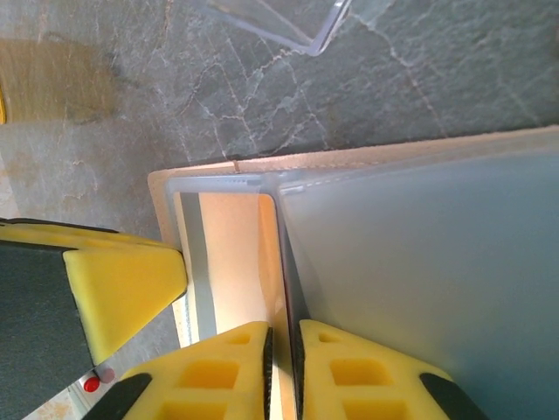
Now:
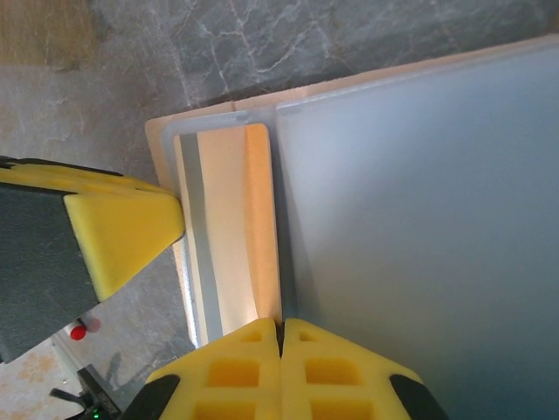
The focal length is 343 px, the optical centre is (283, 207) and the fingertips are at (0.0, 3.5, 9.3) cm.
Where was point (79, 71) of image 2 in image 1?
[94, 137]
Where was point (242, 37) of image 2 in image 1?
[243, 121]
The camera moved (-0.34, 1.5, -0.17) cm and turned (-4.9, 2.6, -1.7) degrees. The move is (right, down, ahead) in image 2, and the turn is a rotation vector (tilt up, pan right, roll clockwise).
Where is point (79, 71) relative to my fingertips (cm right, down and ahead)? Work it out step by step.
In image 1: (94, 137)
Lens distortion: small
Without the rotation = (94, 137) rotated by (4.9, -2.6, 1.7) degrees = (71, 97)
Parallax in y = 97 - 71 = 26 px
Pixels from centre = 97 - 207 = -110 px
Depth = (focal length × move down - pixels from centre × move ahead) / parallax = (343 × 1.5 - (-110) × (-0.17)) / 26 = (514.5 - 18.7) / 26 = 495.8 / 26 = 19.1 cm
Right of the camera = (x - centre x) × depth / focal length = (79 - 283) × 19.1 / 343 = -11.4 cm
Down from the camera = (y - centre y) × depth / focal length = (71 - 207) × 19.1 / 343 = -7.6 cm
From the fingertips = (right, down, depth) - fingertips = (-11.4, -7.6, 19.1) - (0.0, 3.5, 9.3) = (-11.4, -11.1, 9.8) cm
Would closing now pinch that exact spot? no
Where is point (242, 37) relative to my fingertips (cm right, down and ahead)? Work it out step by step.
In image 1: (243, 121)
Lens distortion: small
Without the rotation = (243, 121) rotated by (4.9, -2.6, 1.7) degrees = (229, 87)
Parallax in y = 87 - 37 = 50 px
Pixels from centre = 87 - 207 = -120 px
Depth = (focal length × move down - pixels from centre × move ahead) / parallax = (343 × 1.5 - (-120) × (-0.17)) / 50 = (514.5 - 20.4) / 50 = 494.1 / 50 = 9.9 cm
Right of the camera = (x - centre x) × depth / focal length = (242 - 283) × 9.9 / 343 = -1.2 cm
Down from the camera = (y - centre y) × depth / focal length = (37 - 207) × 9.9 / 343 = -4.9 cm
From the fingertips = (right, down, depth) - fingertips = (-1.2, -4.9, 9.9) - (0.0, 3.5, 9.3) = (-1.2, -8.4, 0.6) cm
Would closing now pinch that exact spot? no
